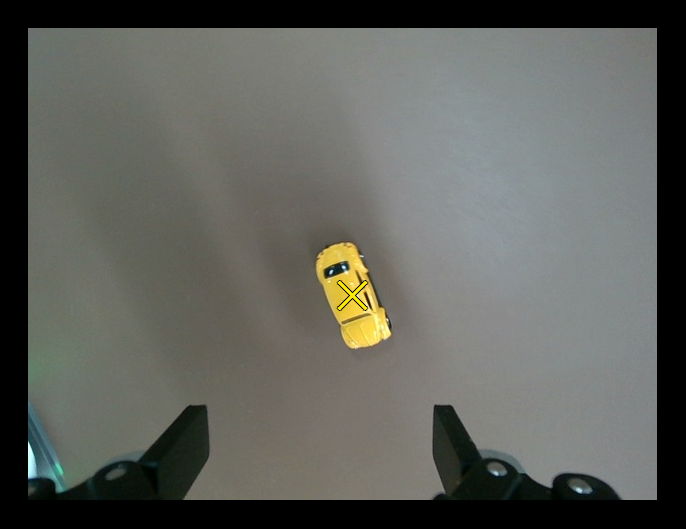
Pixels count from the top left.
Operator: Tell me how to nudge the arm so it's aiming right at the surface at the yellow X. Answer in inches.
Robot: Right by 0.7 in, up by 0.8 in
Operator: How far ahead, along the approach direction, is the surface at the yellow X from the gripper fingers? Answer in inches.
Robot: 7.3 in
